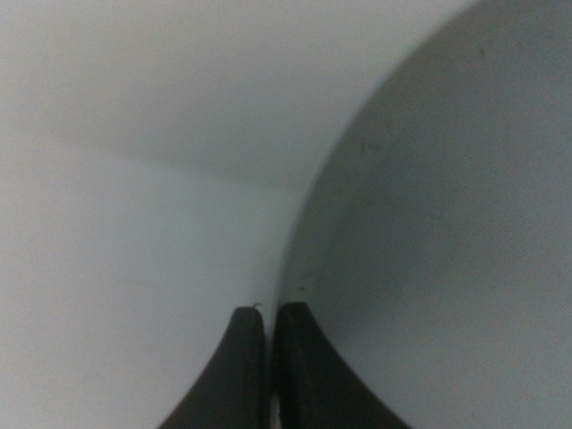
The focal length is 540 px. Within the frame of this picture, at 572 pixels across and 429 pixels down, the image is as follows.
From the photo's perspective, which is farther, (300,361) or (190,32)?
(190,32)

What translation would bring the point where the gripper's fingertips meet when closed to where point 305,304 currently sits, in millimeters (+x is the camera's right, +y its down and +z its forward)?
(7, -9, 2)

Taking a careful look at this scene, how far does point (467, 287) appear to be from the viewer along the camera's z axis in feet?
0.45

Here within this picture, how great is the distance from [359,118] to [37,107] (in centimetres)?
7.3

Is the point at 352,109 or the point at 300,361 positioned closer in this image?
the point at 300,361

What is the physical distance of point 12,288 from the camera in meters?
0.12

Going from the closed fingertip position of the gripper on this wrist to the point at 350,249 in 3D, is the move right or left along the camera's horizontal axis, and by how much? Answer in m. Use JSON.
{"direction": "right", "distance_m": 0.018}

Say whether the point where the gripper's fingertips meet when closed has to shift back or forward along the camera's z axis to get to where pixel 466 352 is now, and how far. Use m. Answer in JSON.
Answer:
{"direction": "forward", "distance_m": 0.021}

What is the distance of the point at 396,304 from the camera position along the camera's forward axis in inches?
5.35

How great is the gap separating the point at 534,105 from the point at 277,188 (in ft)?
0.22

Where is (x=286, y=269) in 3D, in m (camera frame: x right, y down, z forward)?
(0.000, 0.013, 0.130)

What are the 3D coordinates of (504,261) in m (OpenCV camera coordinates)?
(0.055, 0.012, 0.139)

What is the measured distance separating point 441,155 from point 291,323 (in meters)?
0.06

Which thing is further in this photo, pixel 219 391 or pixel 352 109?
pixel 352 109

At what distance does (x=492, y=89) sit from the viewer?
134 mm

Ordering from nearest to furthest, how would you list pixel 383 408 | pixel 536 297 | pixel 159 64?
pixel 383 408, pixel 159 64, pixel 536 297

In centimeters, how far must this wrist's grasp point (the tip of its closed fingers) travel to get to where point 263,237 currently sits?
2.5

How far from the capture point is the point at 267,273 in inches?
5.07

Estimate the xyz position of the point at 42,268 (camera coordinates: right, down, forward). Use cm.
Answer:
(-5.5, 1.2, 11.9)

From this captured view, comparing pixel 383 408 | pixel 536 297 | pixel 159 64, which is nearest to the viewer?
pixel 383 408

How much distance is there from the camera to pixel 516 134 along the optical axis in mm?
136

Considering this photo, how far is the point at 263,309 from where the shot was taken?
0.421 feet

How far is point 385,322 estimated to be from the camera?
0.14 metres

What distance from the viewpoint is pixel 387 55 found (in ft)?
0.42

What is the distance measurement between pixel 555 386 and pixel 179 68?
12.4 centimetres

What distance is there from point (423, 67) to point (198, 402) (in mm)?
93
